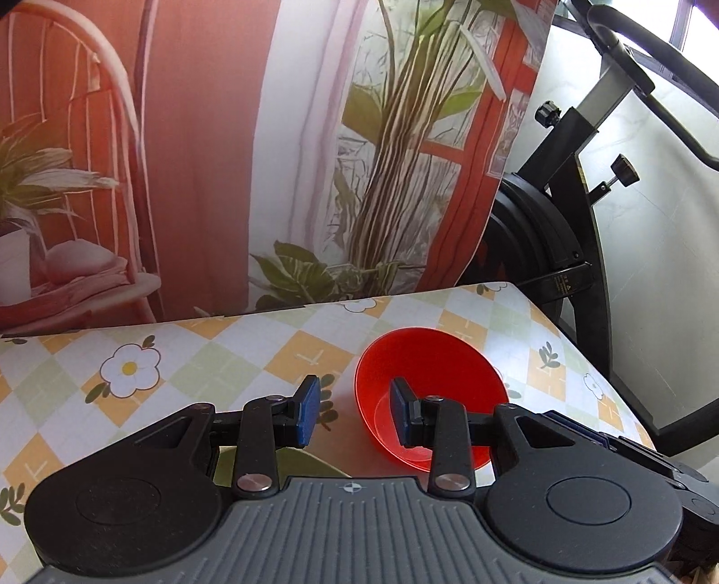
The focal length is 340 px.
how far apart the spot at pixel [502, 150] and the spot at pixel [191, 448]
I need it in centimeters. Digits only. 54.3
Which is at a greater distance from the camera, the spot at pixel [607, 269] or the spot at pixel [170, 51]? spot at pixel [607, 269]
If I'm looking through this camera, how far away is the spot at pixel [191, 448], in centimeters? Digits only. 6.6
